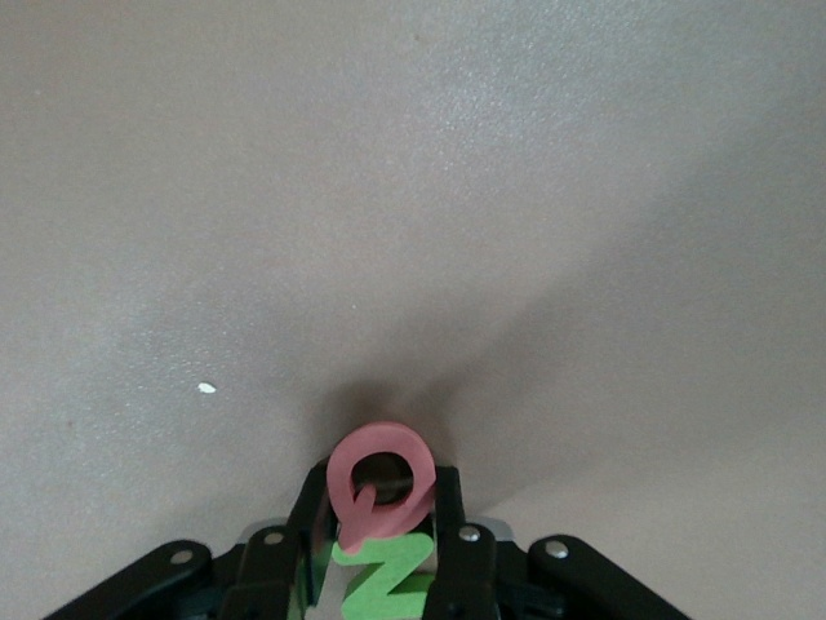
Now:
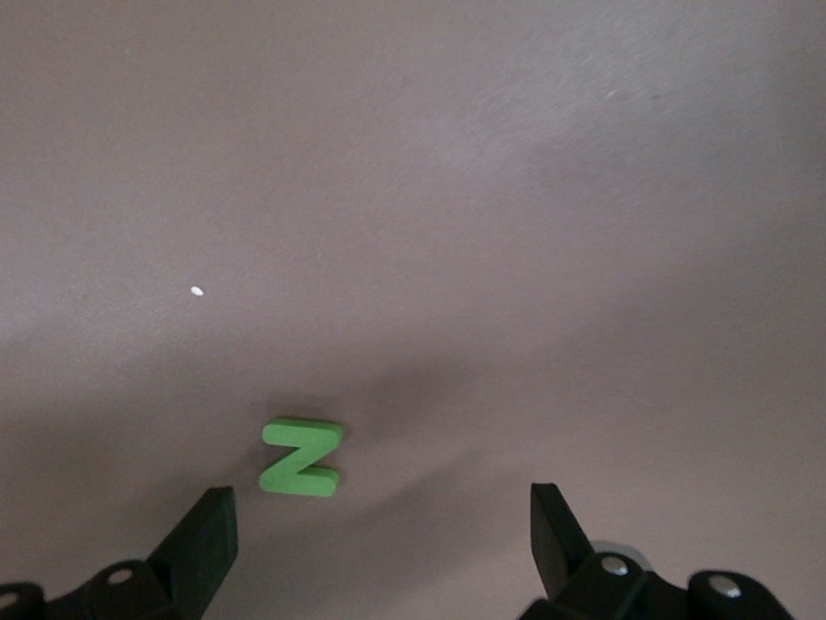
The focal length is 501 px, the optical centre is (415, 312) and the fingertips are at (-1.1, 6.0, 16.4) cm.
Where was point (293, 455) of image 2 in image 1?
[379, 573]
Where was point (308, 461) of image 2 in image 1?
[400, 577]
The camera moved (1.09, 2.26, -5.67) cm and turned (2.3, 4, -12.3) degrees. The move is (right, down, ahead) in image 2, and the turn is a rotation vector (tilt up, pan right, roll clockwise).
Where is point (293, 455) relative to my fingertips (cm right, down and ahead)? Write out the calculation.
Same point in image 1: (379, 573)
Lens distortion: small
Corrected for the turn = (379, 573) rotated by (-2.3, -4, 12.3) degrees = (284, 584)
Shift in y = 584 − 455 = 129 px
Pixels from centre = 584 − 312 = 272 px
Depth = (focal length × move down − pixels from centre × move ahead) / shift = (501 × 2.26 − 272 × (-5.67)) / 129 = (1132.26 − (-1542.24)) / 129 = 2674.5 / 129 = 20.7 cm
Right of the camera = (x − centre x) × depth / focal length = (293 − 415) × 20.7 / 501 = -5.0 cm
Down from the camera = (y − centre y) × depth / focal length = (455 − 312) × 20.7 / 501 = 5.9 cm
Offset = (right, down, depth) − fingertips = (-5.0, 5.9, 20.7) − (-1.1, 6.0, 16.4) = (-3.9, -0.1, 4.3) cm
Is that point where the fingertips would close? no
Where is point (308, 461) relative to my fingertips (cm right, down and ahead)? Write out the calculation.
Same point in image 1: (400, 577)
Lens distortion: small
Corrected for the turn = (400, 577) rotated by (-2.3, -4, 12.3) degrees = (304, 592)
Shift in y = 592 − 461 = 131 px
Pixels from centre = 592 − 312 = 280 px
Depth = (focal length × move down − pixels from centre × move ahead) / shift = (501 × 2.26 − 280 × (-5.67)) / 131 = (1132.26 − (-1587.6)) / 131 = 2719.86 / 131 = 20.8 cm
Right of the camera = (x − centre x) × depth / focal length = (308 − 415) × 20.8 / 501 = -4.4 cm
Down from the camera = (y − centre y) × depth / focal length = (461 − 312) × 20.8 / 501 = 6.2 cm
Offset = (right, down, depth) − fingertips = (-4.4, 6.2, 20.8) − (-1.1, 6.0, 16.4) = (-3.3, 0.2, 4.4) cm
Is that point where the fingertips would close? no
